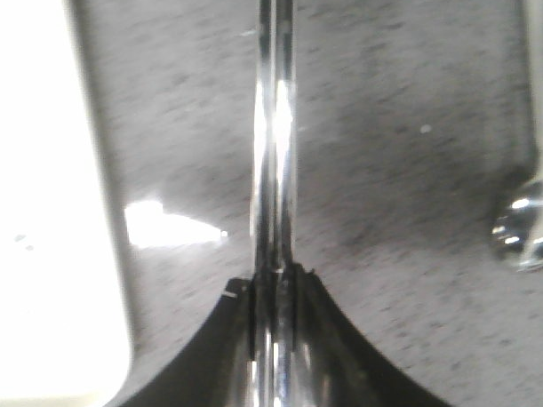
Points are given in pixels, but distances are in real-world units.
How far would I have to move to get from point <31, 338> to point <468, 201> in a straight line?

20.2 cm

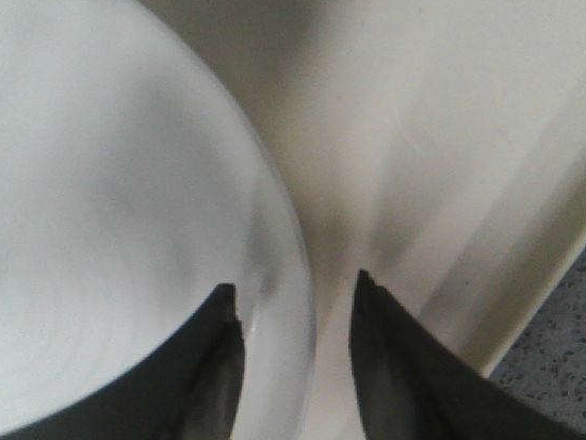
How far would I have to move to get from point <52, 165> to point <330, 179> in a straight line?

6.8 cm

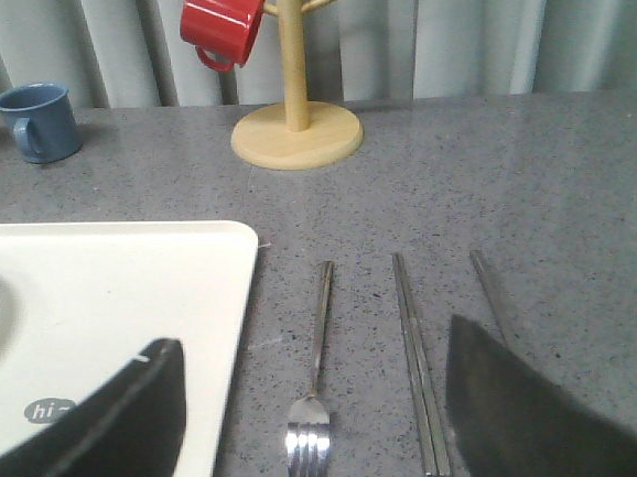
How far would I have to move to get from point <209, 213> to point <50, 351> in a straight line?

18.4 cm

